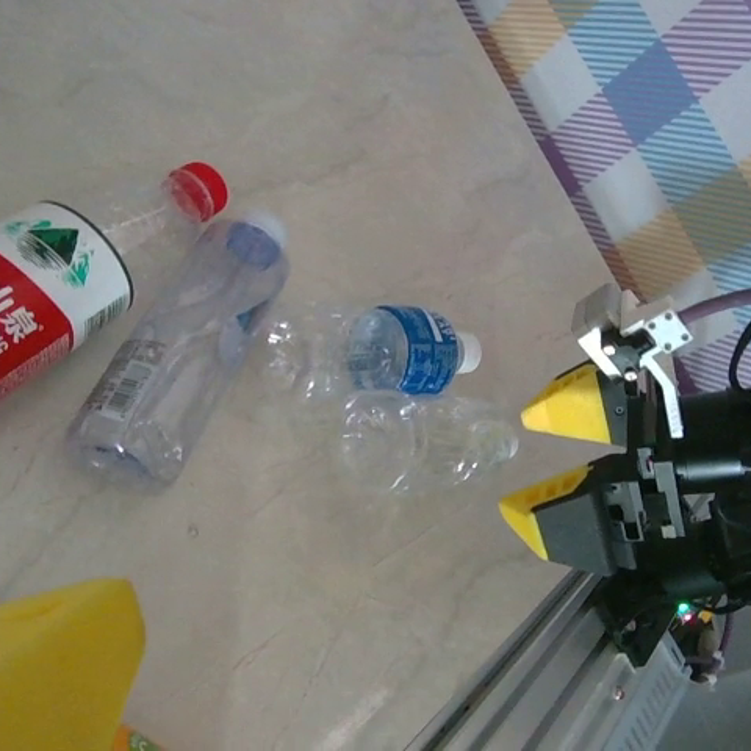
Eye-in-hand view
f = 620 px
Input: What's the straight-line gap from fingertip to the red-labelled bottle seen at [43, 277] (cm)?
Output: 24.7 cm
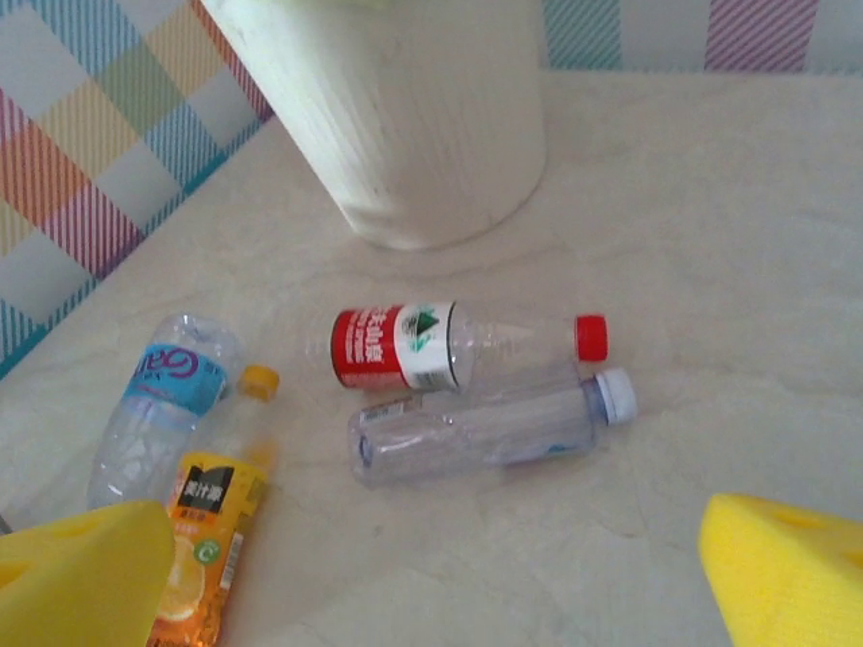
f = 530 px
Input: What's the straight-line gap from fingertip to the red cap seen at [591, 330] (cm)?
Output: 27.3 cm
